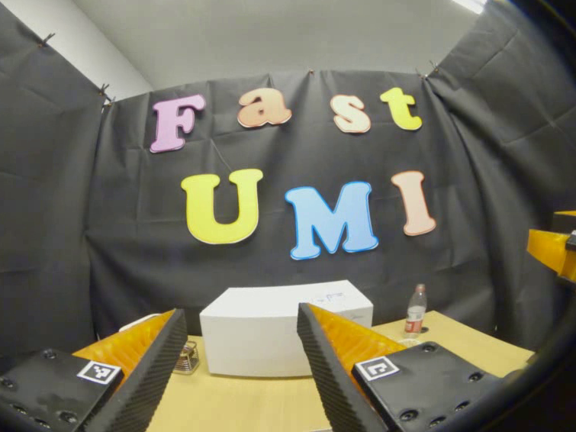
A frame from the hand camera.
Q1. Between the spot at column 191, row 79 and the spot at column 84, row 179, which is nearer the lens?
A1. The spot at column 84, row 179.

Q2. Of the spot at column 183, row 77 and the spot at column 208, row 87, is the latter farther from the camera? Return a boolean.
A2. False

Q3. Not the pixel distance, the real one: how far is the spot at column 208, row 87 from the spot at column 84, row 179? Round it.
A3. 89 centimetres.

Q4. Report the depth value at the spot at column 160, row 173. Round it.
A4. 100 centimetres.

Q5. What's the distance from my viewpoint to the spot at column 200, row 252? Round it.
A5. 94 centimetres.

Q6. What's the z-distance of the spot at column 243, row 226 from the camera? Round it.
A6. 98 centimetres.

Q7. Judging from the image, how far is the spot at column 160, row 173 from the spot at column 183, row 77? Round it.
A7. 240 centimetres.

